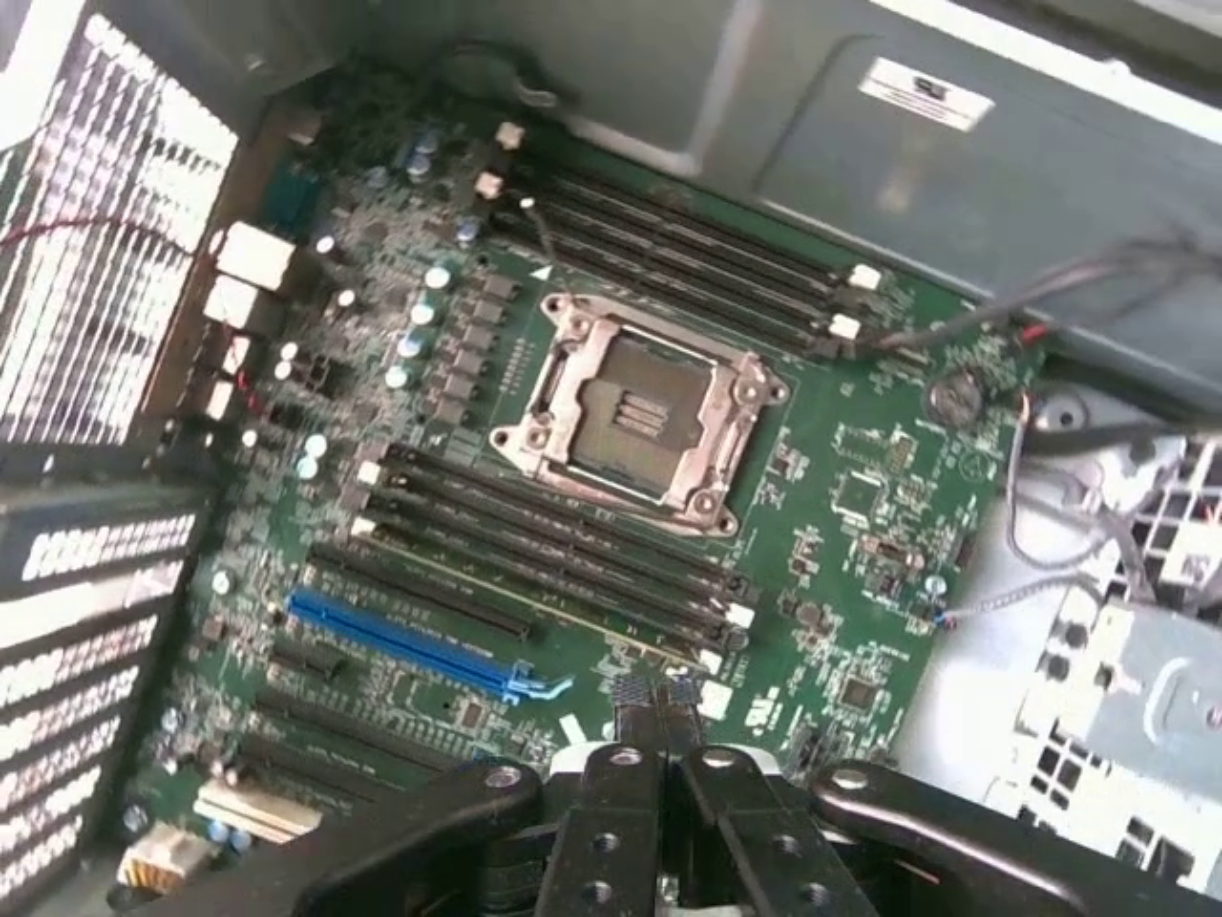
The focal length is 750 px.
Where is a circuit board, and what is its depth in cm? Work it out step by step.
Pixel: (554, 577)
Endpoints: (249, 437), (930, 652)
Apparent size = √((930 − 249)² + (652 − 437)²) = 714 px
Actual size ≈ 28.3 cm
Depth = focal length × actual size ÷ apparent size = 750 × 28.3 ÷ 714 = 29.7 cm
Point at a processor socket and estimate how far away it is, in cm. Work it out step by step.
Pixel: (642, 411)
Endpoints: (538, 378), (742, 454)
Apparent size = √((742 − 538)² + (454 − 378)²) = 218 px
Actual size ≈ 8.4 cm
Depth = focal length × actual size ÷ apparent size = 750 × 8.4 ÷ 218 = 28.9 cm
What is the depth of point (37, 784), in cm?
24.5
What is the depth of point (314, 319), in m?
0.294
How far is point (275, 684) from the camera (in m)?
0.296
